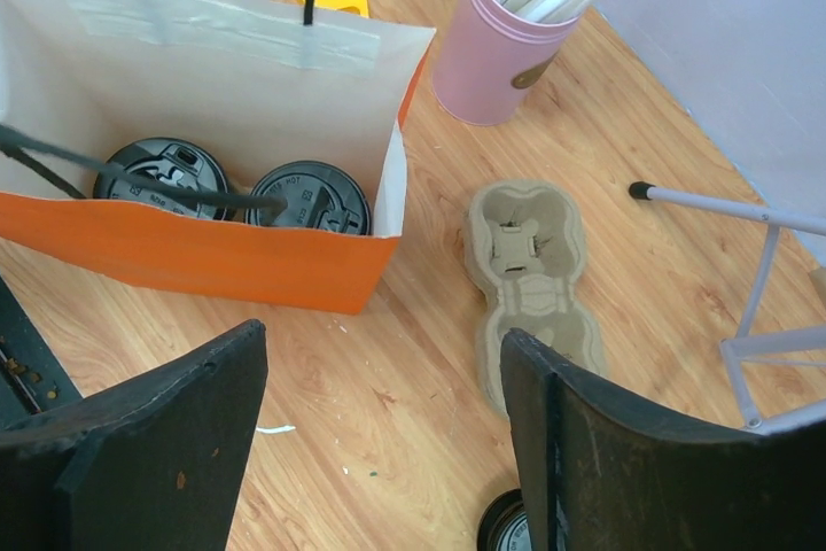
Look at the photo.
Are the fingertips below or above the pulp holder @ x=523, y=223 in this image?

In the image, the fingertips are below the pulp holder @ x=523, y=223.

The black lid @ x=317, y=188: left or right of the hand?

Left, that's it.

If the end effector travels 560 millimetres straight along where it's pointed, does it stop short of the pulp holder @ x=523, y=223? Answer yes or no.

No

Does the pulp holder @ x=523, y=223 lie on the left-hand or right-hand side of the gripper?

That's right.

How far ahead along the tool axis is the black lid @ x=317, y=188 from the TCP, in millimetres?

About 188 millimetres, forward only.

